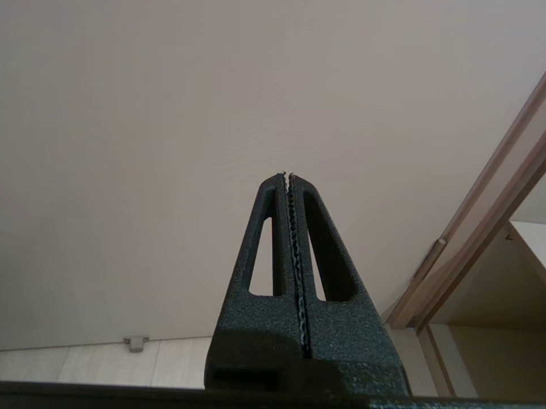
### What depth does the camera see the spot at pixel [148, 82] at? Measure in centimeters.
42.2

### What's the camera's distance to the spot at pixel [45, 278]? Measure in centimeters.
60.1

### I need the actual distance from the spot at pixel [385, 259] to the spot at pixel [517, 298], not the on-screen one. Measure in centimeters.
30.8

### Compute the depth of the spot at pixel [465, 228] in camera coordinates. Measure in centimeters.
69.2

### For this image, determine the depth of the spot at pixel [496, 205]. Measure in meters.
0.646

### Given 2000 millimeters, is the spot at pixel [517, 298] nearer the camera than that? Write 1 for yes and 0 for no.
1

